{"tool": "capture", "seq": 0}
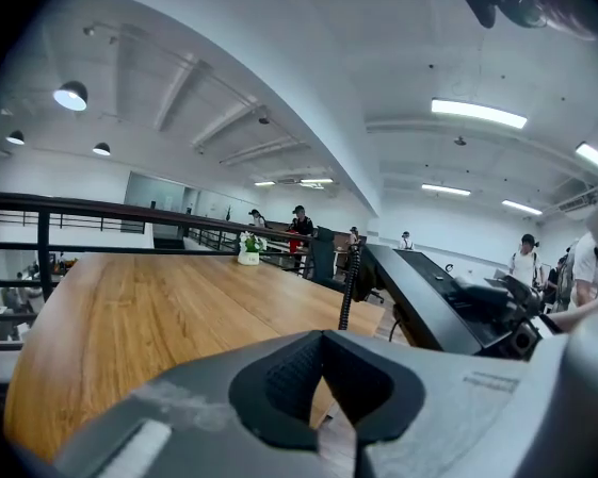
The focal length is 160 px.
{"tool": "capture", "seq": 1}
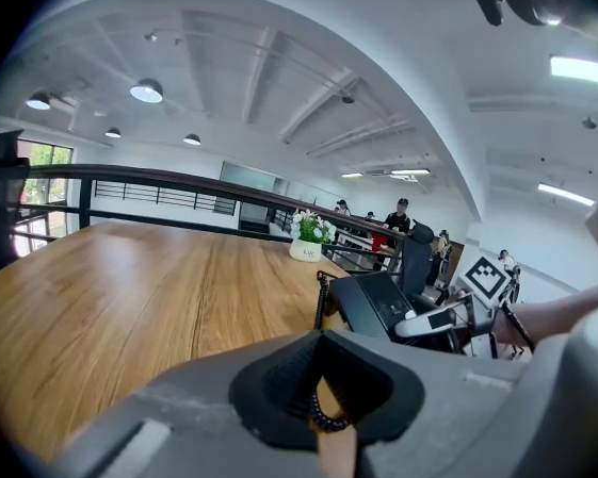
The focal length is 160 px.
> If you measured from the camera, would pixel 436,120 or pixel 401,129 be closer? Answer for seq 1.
pixel 436,120
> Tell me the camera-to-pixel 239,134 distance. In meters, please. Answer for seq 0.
4.13 m
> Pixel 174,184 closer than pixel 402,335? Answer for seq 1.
no
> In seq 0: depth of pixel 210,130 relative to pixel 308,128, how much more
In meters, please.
2.39 m
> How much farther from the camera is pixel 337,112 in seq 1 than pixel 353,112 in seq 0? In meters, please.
1.03 m
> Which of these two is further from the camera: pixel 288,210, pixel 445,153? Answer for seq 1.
pixel 445,153
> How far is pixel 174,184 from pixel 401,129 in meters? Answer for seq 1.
3.99 m
